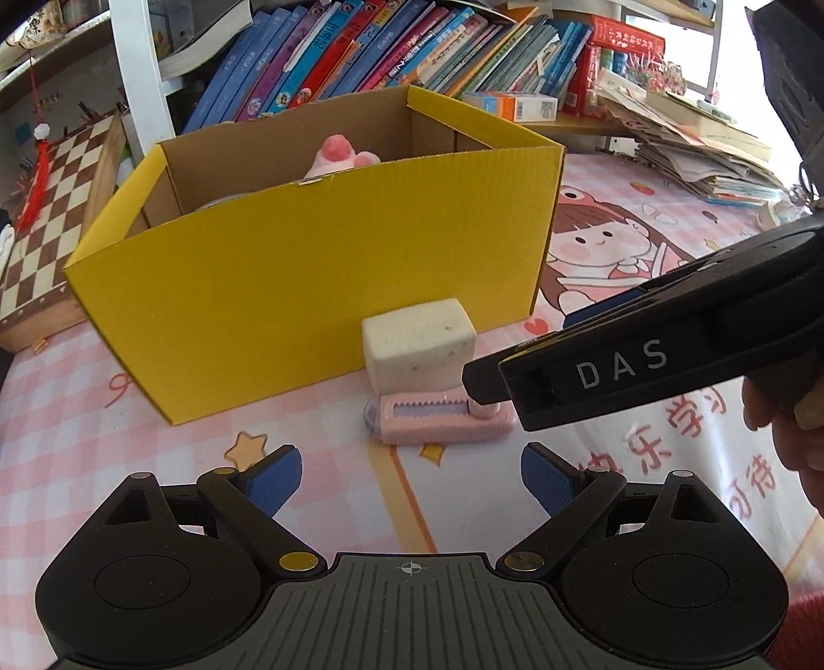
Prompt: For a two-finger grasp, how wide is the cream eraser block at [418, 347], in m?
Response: The cream eraser block at [418, 347]: about 0.055 meters.

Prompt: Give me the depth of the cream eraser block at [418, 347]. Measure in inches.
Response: Looks like 7.2 inches.

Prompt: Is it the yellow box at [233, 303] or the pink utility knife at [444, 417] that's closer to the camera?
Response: The yellow box is in front.

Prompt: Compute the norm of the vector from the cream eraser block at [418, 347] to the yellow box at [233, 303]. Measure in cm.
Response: Around 8.9 centimeters.

